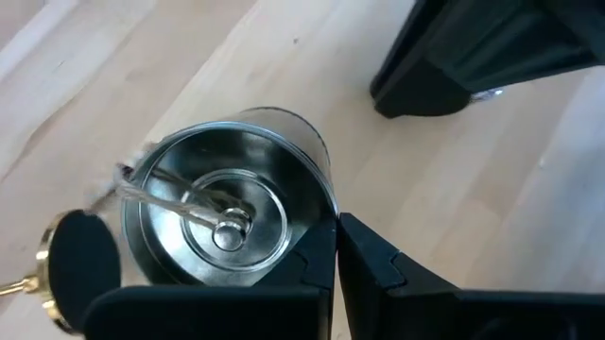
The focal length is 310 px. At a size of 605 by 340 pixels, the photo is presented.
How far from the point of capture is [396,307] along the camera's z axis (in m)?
0.05

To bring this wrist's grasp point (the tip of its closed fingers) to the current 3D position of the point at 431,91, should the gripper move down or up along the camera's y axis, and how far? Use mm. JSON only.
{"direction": "up", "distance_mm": 52}

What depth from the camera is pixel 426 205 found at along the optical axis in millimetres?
259

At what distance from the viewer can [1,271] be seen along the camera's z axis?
184mm

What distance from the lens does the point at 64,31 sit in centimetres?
19.3

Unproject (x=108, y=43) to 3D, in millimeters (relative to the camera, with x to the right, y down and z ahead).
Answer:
(-130, -85, 199)

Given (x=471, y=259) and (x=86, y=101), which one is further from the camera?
(x=471, y=259)

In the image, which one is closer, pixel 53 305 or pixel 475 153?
pixel 53 305

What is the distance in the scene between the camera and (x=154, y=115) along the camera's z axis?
20.6cm

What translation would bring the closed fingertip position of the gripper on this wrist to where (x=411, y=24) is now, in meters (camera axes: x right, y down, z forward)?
(0.034, -0.082, 0.018)

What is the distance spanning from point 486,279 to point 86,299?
0.994 feet

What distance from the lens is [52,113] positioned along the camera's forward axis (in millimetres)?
191

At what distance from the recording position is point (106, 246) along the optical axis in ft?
0.60

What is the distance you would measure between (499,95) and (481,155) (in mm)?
59

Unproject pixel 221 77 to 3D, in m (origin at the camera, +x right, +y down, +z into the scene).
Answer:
(-0.060, -0.068, 0.218)

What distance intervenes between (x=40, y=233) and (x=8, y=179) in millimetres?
37

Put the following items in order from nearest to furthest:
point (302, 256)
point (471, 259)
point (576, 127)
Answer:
point (302, 256) < point (471, 259) < point (576, 127)

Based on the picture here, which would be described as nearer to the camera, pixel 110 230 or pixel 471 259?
pixel 110 230

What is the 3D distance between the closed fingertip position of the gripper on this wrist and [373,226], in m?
0.15

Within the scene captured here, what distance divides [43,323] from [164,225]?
16.1 centimetres

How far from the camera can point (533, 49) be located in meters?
0.10

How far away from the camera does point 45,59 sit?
190 millimetres

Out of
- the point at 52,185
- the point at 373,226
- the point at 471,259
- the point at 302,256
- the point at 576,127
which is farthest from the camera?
the point at 576,127

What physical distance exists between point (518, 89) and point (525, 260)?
162 millimetres

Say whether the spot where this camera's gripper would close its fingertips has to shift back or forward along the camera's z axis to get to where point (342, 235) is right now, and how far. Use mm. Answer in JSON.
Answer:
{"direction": "back", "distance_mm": 21}

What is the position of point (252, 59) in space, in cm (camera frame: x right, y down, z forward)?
(-3.8, -8.3, 22.3)

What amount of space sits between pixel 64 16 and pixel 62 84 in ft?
0.14
